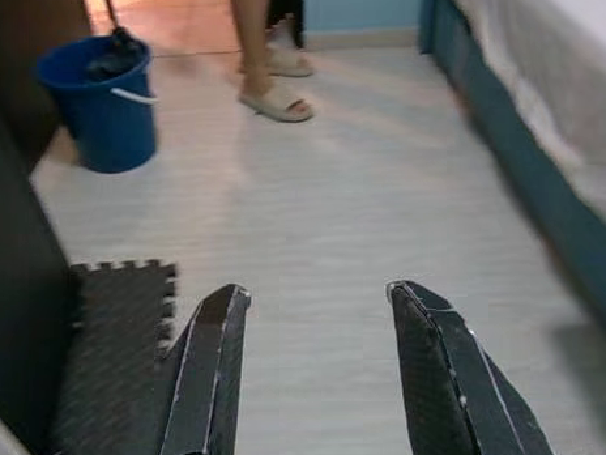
The range from the camera to pixel <135, 310> is 1.087 metres.
Measured in 3D, the distance from pixel <499, 443> to pixel <210, 353> is 0.042 metres.
The z-distance from the camera to pixel <210, 353> is 0.083 metres.
Pixel <584, 97> lies at a distance from pixel <525, 422> of about 1.064 metres.
Pixel <584, 97> has a depth from the camera of 0.986 metres.
